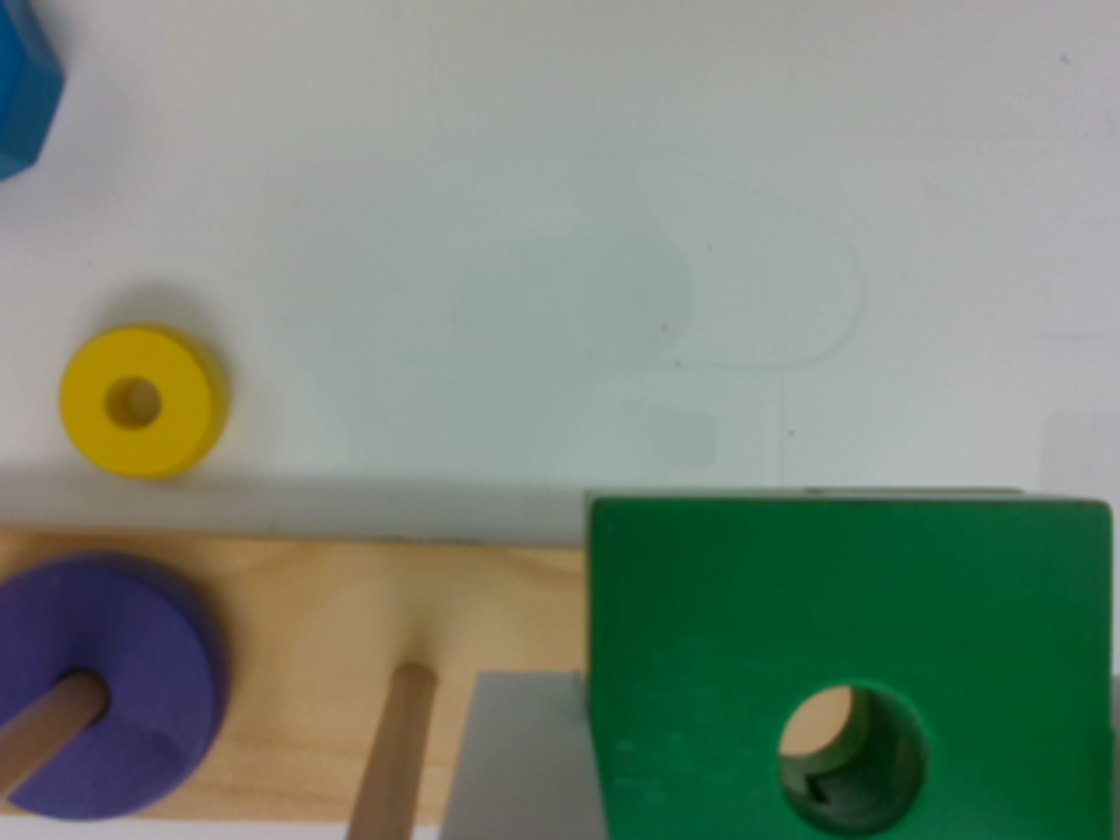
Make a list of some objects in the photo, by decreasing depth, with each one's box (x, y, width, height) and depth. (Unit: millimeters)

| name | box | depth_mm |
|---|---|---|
| wooden peg board | [0, 532, 584, 290] | 326 |
| yellow ring | [60, 326, 168, 154] | 323 |
| blue block | [0, 0, 63, 178] | 312 |
| purple disc | [0, 553, 228, 266] | 305 |

